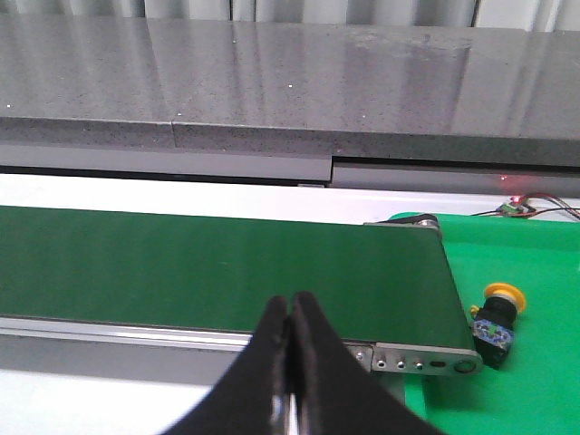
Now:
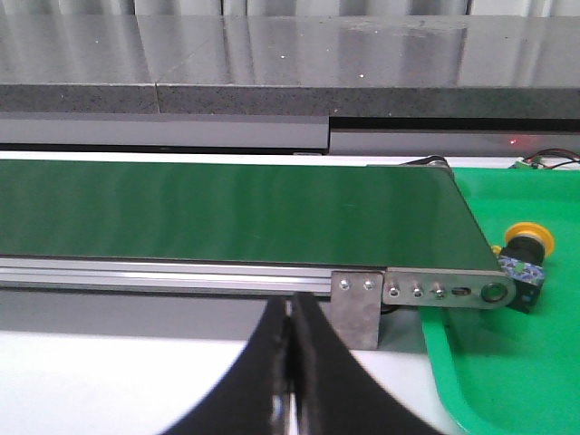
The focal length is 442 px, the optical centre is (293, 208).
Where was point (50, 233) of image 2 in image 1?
[89, 295]
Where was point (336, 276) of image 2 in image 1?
hidden
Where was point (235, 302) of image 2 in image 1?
hidden
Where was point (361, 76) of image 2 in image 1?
[363, 117]
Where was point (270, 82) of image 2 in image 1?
[278, 123]
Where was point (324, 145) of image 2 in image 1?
[327, 178]
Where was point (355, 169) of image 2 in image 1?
[354, 228]
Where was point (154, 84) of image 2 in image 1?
[170, 122]
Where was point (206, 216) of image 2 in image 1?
[222, 279]
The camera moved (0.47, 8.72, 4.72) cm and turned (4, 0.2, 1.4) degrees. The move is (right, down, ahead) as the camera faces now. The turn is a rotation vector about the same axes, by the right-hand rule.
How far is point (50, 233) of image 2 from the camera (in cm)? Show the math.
Same point in image 1: (89, 295)
Lens distortion: small
With the camera's turn undone = (89, 295) rotated by (-4, -0.2, -1.4) degrees = (86, 333)
Parallax in y = 333 - 233 = 100 px
Pixels from centre = 333 - 208 = 125 px
Depth = (focal length * move down - pixels from centre * move ahead) / parallax = (442 * 8.72 - 125 * 4.72) / 100 = (3854.24 - 590) / 100 = 3264.24 / 100 = 32.6 cm
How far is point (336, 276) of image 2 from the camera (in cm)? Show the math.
Same point in image 1: hidden, so can't triangulate
Depth by eye ≈ 29.0 cm
